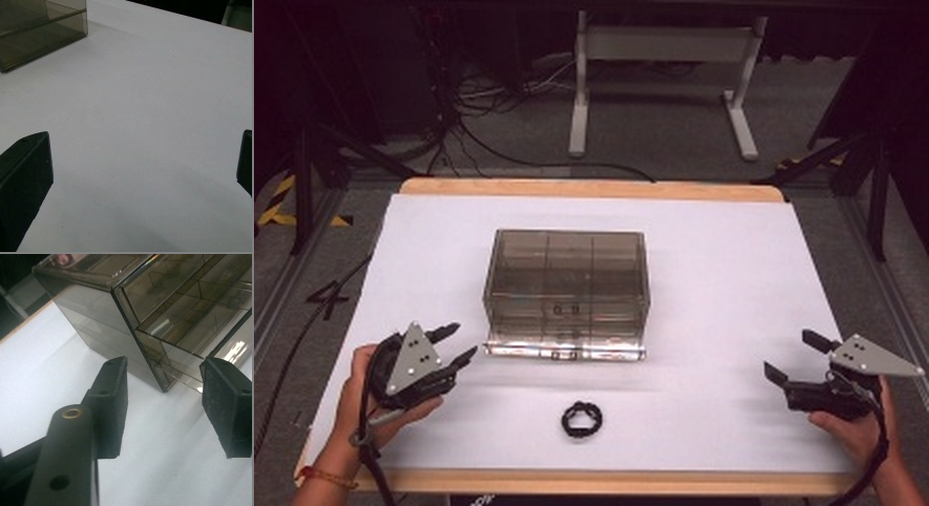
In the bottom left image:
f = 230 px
Of the box at [165, 312] and the spot at pixel [96, 357], the camera is farther from the spot at pixel [96, 357].
Measured from the camera, the spot at pixel [155, 446] is 6.6 in away.
The spot at pixel [124, 453] sits 6.9 in from the camera.
The spot at pixel [17, 460] appears at a camera distance of 2.7 in.
Measured from the camera, the spot at pixel [158, 336] is 6.4 in away.
As far as I can tell, the spot at pixel [90, 280] is 5.6 in from the camera.
As the crow flies, the spot at pixel [201, 431] to the box at [165, 312] is 3.5 in.
From the lens, the spot at pixel [201, 431] is about 6.3 in away.
